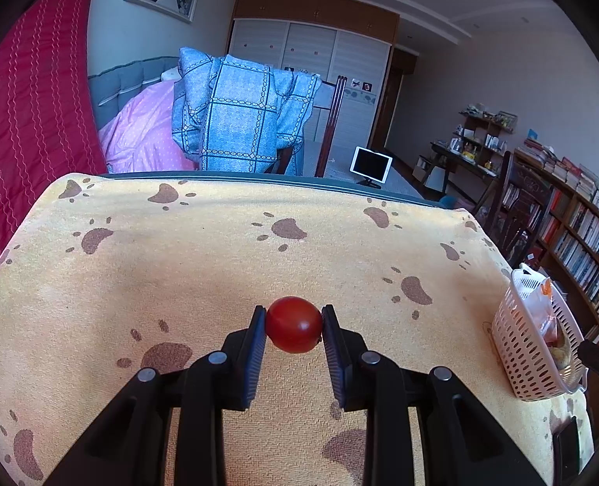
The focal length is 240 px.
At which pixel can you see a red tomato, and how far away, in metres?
(294, 324), 0.105 metres

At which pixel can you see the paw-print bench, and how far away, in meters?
(218, 266), 0.213 meters

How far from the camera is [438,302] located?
0.759 feet

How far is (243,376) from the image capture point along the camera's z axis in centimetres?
7.0

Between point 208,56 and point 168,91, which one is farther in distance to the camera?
point 168,91

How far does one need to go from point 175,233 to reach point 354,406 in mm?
236

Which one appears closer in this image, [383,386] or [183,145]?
[383,386]

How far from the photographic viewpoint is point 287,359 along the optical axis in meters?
0.157

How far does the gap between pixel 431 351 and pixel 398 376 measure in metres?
0.154

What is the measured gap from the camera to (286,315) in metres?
0.107

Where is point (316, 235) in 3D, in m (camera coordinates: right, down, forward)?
(0.020, -0.008, 0.282)

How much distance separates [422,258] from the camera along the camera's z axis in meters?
0.291

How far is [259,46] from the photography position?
259.5 centimetres

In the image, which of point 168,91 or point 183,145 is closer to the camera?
point 183,145

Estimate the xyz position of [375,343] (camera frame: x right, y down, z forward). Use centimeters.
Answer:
(6.4, 8.3, 18.0)

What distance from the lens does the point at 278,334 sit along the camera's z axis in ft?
0.351

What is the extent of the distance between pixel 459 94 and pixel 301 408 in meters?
3.933

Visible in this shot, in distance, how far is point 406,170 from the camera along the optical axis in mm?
3687

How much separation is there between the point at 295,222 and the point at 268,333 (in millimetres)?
197
